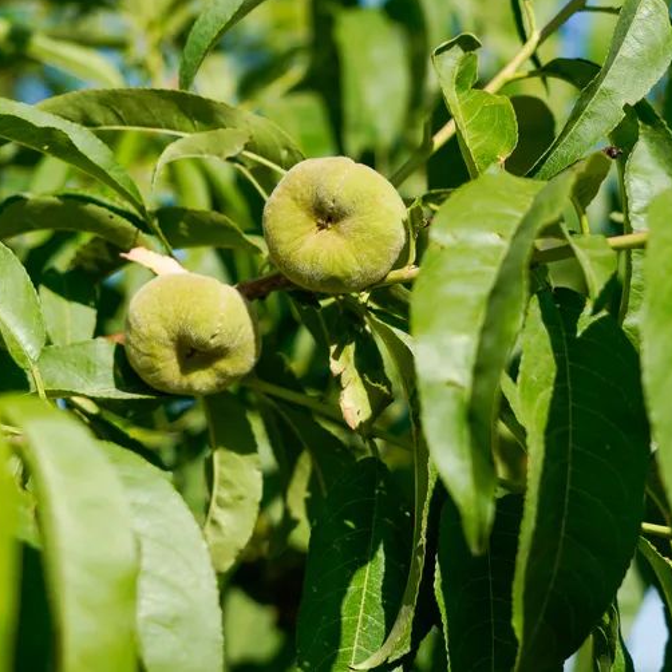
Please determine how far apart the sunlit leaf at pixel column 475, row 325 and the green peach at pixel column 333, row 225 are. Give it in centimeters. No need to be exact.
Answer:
13 cm
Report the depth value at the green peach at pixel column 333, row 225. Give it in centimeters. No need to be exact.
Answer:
58 cm
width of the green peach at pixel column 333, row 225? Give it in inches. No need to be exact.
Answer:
2 in
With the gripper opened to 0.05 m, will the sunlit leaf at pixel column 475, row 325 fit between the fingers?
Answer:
yep
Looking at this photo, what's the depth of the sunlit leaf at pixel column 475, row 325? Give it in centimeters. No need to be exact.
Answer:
46 cm
